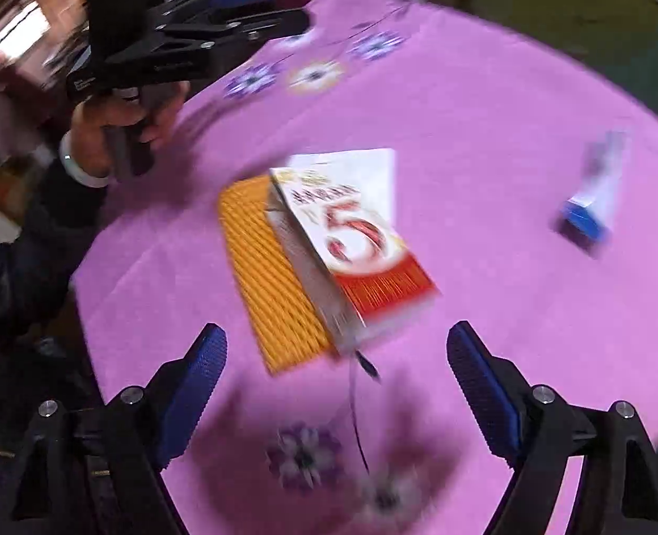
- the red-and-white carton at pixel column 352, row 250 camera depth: 16 centimetres
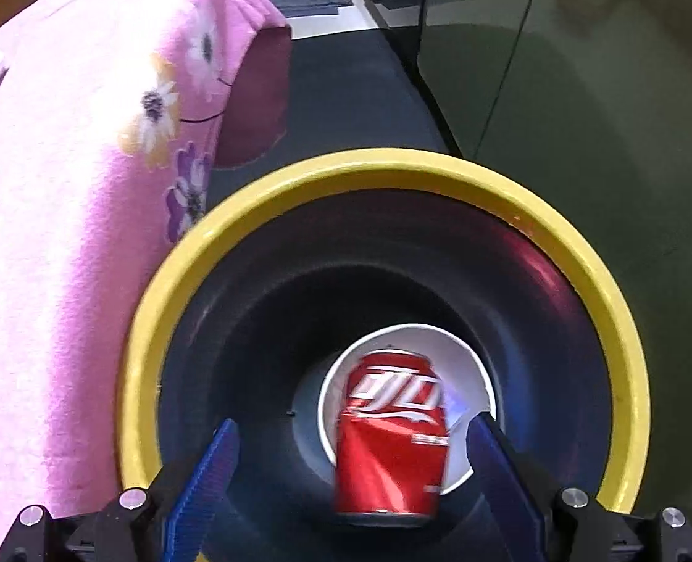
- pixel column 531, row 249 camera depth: 17 centimetres
